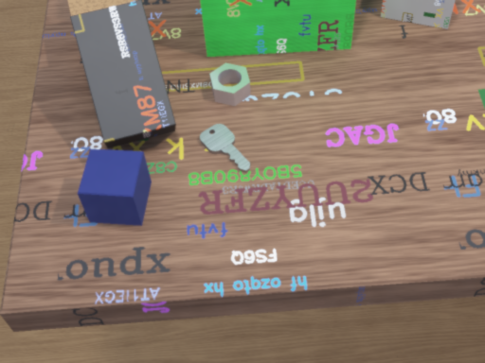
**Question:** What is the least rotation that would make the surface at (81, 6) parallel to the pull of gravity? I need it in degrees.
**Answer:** 90

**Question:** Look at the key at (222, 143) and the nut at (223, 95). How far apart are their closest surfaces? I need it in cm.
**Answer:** 2.0

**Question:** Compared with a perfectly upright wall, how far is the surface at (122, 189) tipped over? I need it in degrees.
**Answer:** 89

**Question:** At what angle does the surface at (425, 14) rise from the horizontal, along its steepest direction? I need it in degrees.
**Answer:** 90

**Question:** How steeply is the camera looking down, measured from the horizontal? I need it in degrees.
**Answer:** 55

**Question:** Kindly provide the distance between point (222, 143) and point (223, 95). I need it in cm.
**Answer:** 3.8

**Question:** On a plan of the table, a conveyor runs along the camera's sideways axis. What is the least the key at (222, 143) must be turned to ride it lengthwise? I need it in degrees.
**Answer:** 53

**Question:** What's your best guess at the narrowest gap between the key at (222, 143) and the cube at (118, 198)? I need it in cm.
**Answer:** 4.4

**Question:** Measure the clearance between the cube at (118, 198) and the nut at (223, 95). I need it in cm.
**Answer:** 7.9

